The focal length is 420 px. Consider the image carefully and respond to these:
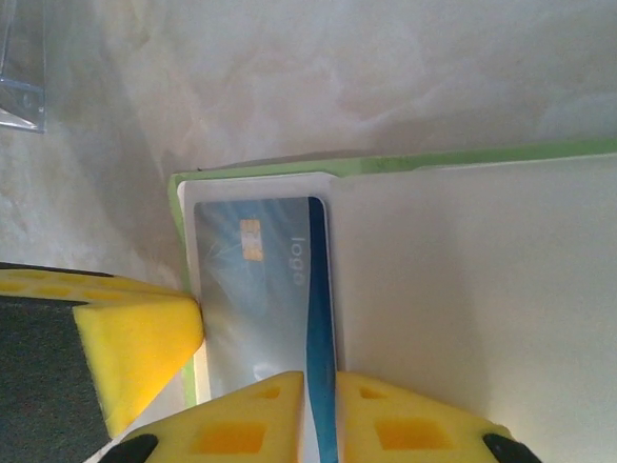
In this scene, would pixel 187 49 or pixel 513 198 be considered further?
pixel 187 49

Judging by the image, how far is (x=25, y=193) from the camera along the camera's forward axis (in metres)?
0.243

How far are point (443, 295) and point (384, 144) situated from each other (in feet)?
0.107

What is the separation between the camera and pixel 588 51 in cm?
6.0

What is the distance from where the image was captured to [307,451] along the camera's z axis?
0.102 meters

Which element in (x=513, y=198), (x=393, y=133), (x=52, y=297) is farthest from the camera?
(x=52, y=297)

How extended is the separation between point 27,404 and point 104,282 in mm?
44

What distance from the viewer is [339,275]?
0.089 m

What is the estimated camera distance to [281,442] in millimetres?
62

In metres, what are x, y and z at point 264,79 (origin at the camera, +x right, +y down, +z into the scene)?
(-0.011, -0.038, 0.104)

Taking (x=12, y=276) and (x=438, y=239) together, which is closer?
(x=438, y=239)

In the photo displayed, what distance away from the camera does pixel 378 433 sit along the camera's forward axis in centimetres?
6.7

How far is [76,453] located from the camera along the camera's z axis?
10.1cm

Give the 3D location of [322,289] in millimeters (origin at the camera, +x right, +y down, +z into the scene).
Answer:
(3, 13, 93)

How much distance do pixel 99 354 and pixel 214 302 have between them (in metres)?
0.035

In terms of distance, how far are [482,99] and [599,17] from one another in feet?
0.062

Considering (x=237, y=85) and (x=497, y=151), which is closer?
(x=497, y=151)

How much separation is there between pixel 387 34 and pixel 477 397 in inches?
2.73

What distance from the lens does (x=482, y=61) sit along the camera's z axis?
7.0 centimetres

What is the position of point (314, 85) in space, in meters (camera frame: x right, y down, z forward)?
(0.001, -0.033, 0.094)

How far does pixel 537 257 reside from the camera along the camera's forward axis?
0.061 m

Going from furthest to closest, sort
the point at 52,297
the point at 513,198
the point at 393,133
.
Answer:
1. the point at 52,297
2. the point at 393,133
3. the point at 513,198

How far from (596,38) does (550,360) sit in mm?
48
